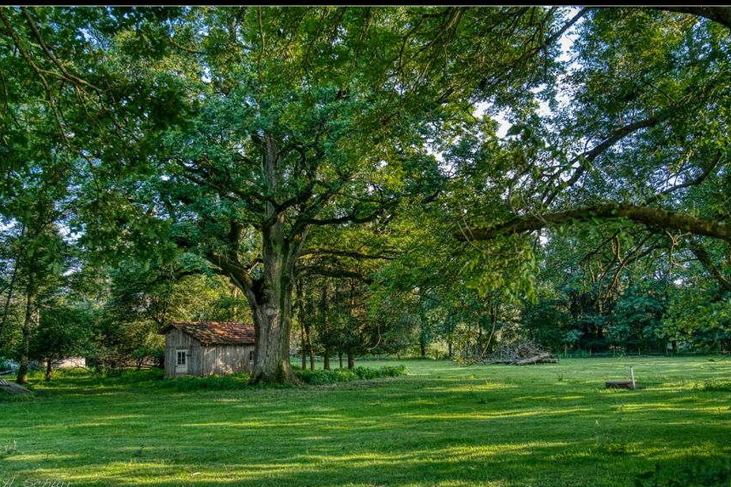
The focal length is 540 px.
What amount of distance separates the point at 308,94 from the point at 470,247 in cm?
285

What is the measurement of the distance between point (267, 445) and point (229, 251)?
7.29 m

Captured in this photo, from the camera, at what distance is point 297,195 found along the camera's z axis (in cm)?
1229

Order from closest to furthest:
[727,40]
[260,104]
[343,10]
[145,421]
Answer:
[343,10] < [727,40] < [145,421] < [260,104]

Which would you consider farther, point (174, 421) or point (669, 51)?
point (174, 421)

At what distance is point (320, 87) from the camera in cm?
663

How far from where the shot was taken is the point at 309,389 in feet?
45.7

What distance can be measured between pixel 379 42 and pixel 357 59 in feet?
0.82

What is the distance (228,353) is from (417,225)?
14462 millimetres

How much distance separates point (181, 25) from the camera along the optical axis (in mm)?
4633

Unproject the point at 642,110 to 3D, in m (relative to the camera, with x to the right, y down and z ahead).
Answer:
(2.56, -1.23, 5.06)

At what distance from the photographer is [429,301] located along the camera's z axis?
542 cm

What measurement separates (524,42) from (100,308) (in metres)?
14.0

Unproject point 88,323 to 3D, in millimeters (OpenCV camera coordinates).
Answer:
(-6566, 1897, 12735)

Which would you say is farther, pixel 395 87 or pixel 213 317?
pixel 213 317

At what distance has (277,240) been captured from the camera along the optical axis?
46.6ft

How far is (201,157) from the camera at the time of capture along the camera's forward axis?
1107 cm

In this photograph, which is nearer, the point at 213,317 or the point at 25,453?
the point at 25,453

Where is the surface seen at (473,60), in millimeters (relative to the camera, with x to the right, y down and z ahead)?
(961, -1619, 4843)

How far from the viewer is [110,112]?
435 cm

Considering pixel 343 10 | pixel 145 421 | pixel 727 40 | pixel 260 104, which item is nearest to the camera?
pixel 343 10

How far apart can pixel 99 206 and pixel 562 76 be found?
13.9ft

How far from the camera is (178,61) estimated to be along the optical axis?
317 inches
